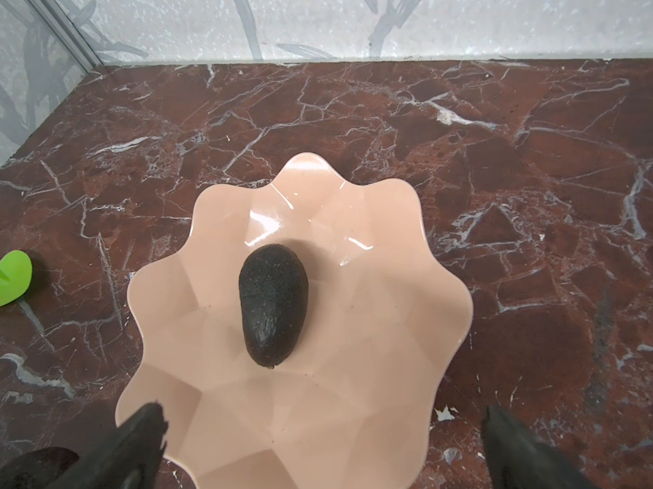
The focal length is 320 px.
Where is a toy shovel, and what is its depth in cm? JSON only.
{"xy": [5, 278], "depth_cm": 38.8}
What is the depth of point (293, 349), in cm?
26.9
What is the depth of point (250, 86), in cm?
48.7
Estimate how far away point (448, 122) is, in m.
0.367
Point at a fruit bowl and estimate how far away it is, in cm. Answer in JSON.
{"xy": [302, 434], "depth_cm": 22.1}
